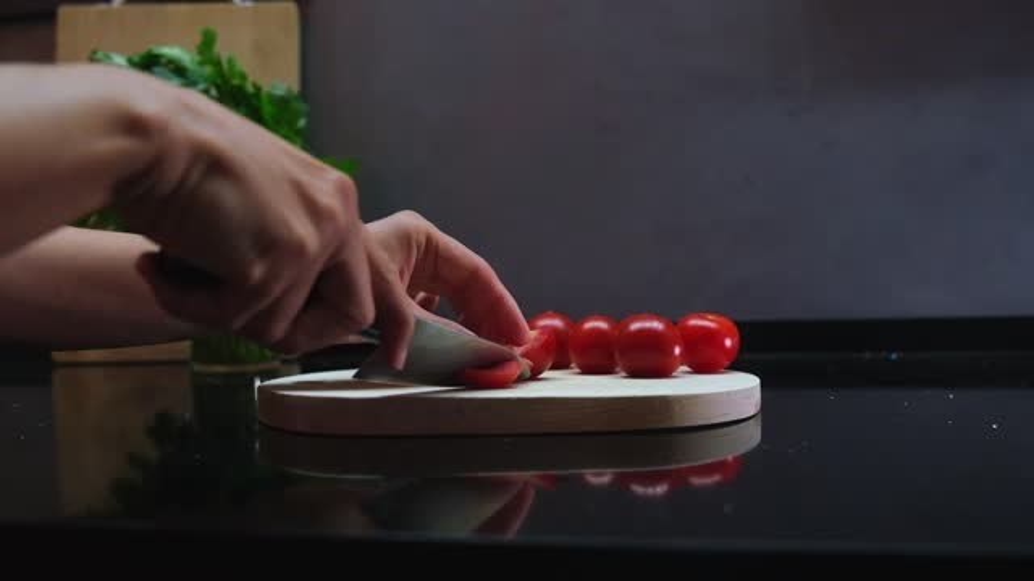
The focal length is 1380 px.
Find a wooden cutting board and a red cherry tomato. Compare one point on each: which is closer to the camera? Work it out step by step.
Wooden cutting board: at (504, 404), depth ≈ 64.3 cm
Red cherry tomato: at (648, 346), depth ≈ 73.6 cm
Comparison: 64.3 < 73.6
Answer: wooden cutting board
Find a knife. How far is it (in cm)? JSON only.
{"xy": [422, 352], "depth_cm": 64.6}
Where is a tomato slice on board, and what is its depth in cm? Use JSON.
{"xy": [491, 375], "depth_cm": 66.2}
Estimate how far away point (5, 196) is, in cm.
42.0
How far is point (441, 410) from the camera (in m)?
0.644
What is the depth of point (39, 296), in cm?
67.5
